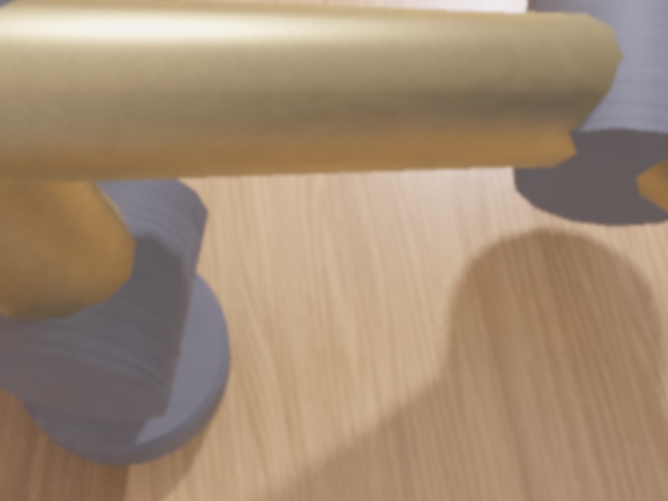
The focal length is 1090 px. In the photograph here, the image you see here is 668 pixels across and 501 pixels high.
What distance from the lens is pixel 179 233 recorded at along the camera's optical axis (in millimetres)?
584

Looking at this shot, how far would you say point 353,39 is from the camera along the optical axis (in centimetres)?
50.9

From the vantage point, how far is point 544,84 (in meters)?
0.562

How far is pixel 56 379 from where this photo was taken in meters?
0.562

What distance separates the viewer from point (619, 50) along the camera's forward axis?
1.945ft

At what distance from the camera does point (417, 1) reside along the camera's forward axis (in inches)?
32.94

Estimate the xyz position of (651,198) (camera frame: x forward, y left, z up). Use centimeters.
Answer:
(62.4, -16.8, 2.8)

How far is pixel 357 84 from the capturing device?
19.87 inches

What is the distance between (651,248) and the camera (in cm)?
75.6

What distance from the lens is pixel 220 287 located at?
0.733 m
